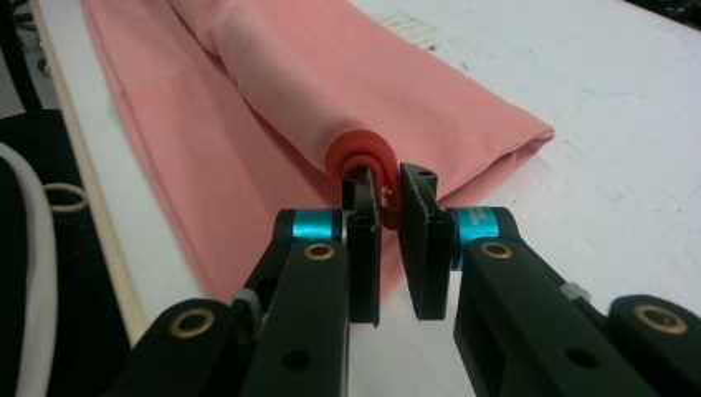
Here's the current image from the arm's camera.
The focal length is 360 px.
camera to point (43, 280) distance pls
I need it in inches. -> 7.6 inches
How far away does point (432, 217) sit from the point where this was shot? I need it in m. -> 0.083 meters
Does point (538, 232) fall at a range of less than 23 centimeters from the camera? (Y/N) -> Y
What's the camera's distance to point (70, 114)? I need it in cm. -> 19.8 centimeters
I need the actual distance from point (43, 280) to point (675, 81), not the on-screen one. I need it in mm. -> 449 millimeters
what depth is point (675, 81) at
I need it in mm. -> 278 millimeters
